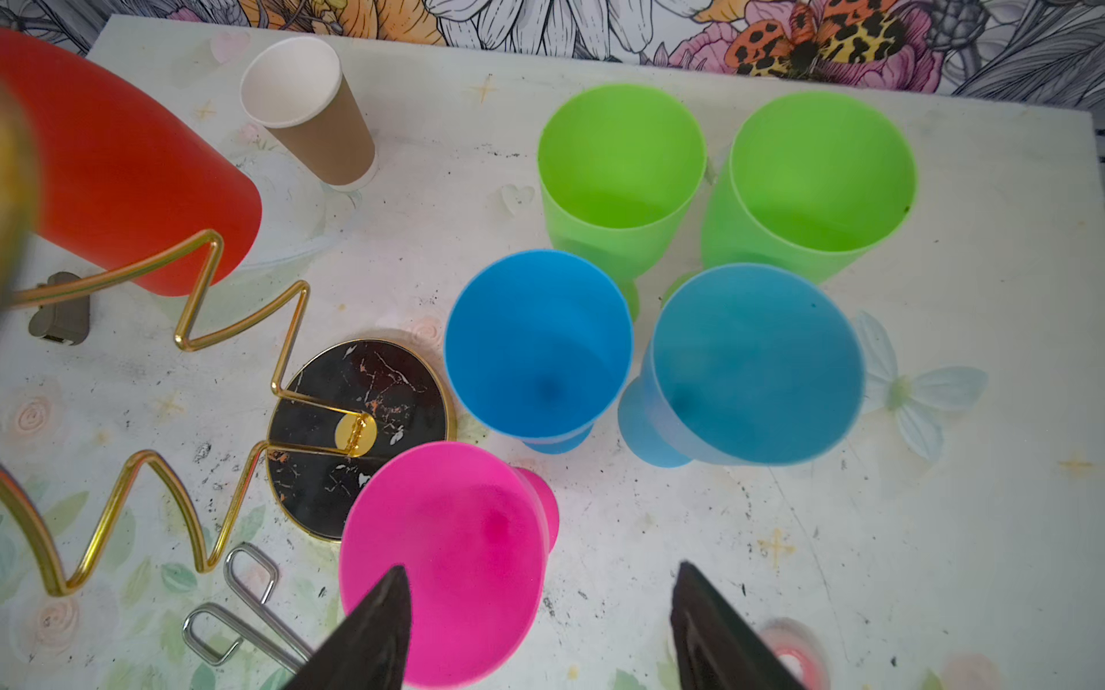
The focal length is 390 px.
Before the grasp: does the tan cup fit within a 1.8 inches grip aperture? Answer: no
